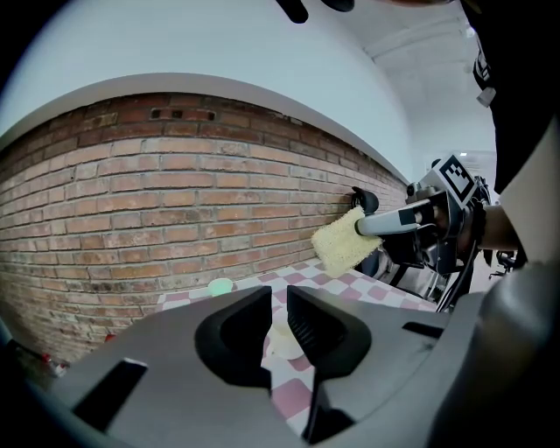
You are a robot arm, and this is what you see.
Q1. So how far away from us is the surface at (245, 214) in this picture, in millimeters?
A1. 499 millimeters

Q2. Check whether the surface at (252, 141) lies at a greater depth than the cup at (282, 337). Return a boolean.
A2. True

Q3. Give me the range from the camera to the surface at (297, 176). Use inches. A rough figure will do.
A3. 24 inches

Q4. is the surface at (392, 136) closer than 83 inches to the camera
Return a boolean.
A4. True

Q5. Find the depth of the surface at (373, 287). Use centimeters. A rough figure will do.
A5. 45 centimeters

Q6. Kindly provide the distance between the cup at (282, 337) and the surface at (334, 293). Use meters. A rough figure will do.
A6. 0.26 meters

